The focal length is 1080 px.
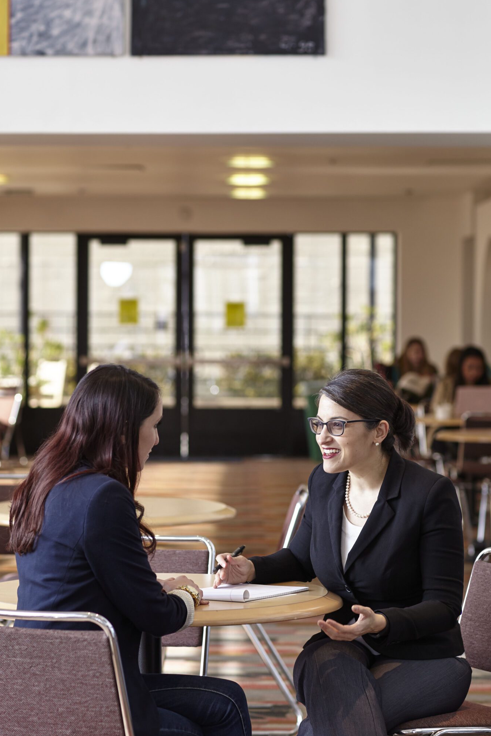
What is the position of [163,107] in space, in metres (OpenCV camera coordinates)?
(-0.52, -1.67, 6.89)

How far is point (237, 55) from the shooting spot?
6.85m

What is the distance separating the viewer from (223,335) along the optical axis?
1435cm

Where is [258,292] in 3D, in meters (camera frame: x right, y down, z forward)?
(0.18, -1.01, 14.45)

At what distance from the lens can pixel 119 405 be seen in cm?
237

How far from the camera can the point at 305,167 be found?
1112 cm

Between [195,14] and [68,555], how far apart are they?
5307mm

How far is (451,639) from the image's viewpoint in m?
2.75

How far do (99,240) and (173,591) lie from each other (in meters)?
12.3

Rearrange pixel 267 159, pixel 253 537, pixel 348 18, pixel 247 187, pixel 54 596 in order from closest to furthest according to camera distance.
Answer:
pixel 54 596 → pixel 348 18 → pixel 253 537 → pixel 267 159 → pixel 247 187

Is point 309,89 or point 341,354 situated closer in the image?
point 309,89

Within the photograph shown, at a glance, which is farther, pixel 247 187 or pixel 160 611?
pixel 247 187

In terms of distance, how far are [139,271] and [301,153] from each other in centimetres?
483

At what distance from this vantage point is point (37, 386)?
561 inches

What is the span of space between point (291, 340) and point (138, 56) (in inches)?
304

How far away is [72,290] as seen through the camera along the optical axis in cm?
1434

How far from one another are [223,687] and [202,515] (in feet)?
5.18

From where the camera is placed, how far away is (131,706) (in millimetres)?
2196

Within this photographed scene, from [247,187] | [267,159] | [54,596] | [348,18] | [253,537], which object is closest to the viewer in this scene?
[54,596]

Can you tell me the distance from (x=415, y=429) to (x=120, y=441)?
34.2 inches

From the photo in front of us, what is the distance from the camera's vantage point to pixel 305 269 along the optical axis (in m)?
14.4

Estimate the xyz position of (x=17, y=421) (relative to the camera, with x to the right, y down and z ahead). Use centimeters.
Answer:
(-298, 69, 1406)

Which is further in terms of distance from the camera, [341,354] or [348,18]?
[341,354]
